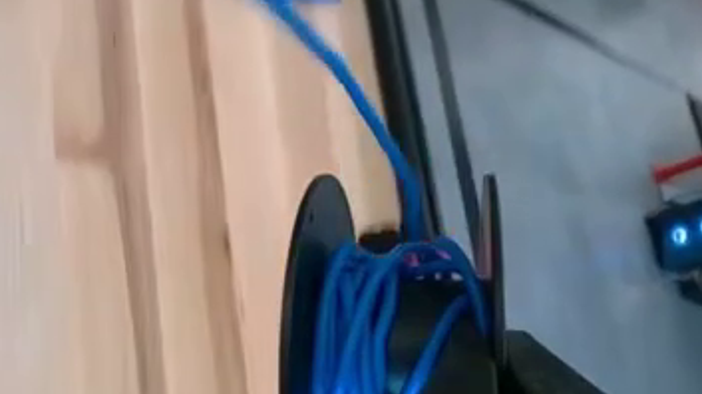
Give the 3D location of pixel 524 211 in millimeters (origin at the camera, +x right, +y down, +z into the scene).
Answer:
(567, 48, 2023)

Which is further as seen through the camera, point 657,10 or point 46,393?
point 657,10

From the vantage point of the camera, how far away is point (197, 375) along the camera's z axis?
0.327 meters

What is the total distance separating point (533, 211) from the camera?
206.7 cm

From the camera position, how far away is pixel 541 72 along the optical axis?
239.2 cm

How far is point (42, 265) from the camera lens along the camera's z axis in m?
0.302

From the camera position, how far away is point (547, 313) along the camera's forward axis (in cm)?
195.9

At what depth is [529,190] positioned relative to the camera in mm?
2086

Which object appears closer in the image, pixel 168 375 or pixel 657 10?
pixel 168 375

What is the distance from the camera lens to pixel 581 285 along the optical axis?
7.004 feet

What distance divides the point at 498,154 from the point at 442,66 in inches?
12.87

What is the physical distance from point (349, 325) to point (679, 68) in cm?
391.0

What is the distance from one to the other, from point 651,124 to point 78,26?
10.105 ft

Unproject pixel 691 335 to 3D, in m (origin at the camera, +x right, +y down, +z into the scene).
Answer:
(1.502, 0.607, 2.605)

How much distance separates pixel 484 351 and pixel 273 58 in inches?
14.53

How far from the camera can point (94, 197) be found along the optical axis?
32.7 cm

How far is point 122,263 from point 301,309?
22.8 cm

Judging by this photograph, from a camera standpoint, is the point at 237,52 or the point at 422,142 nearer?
the point at 237,52

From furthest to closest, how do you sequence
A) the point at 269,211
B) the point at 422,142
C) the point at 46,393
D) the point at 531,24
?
the point at 531,24
the point at 422,142
the point at 269,211
the point at 46,393

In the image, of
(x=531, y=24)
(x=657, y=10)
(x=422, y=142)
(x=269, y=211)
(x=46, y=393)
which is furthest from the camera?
(x=657, y=10)

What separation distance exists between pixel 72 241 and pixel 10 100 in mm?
71

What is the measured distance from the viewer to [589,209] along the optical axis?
2.313 meters

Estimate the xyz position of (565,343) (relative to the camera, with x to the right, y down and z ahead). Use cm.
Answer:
(70.2, 47.5, 197.9)
